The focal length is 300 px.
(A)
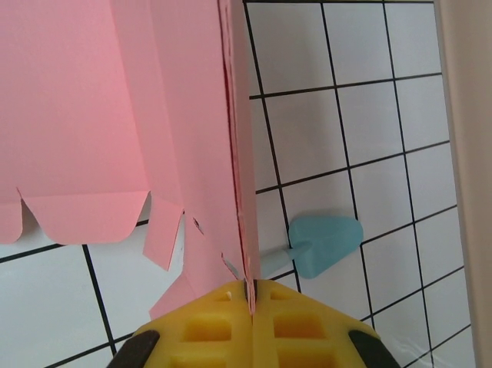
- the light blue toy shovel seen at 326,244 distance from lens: 341 millimetres
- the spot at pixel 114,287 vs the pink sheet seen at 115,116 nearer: the pink sheet seen at 115,116
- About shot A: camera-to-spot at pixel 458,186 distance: 463 millimetres
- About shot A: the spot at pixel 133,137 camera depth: 224 millimetres
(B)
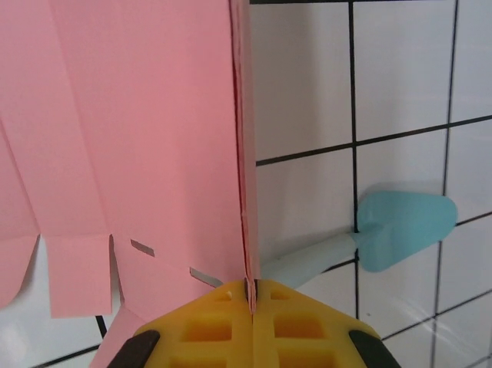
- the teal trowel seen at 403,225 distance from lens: 246 millimetres
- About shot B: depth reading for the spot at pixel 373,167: 242 millimetres
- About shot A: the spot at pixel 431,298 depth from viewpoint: 447 millimetres
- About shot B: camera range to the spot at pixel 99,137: 151 millimetres
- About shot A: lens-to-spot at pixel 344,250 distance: 351 millimetres
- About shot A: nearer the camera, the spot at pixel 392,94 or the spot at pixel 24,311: the spot at pixel 24,311
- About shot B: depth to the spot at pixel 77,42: 138 millimetres
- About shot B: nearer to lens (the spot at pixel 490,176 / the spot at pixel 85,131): the spot at pixel 85,131
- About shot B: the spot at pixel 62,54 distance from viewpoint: 144 millimetres
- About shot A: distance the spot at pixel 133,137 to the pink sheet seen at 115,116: 19 millimetres
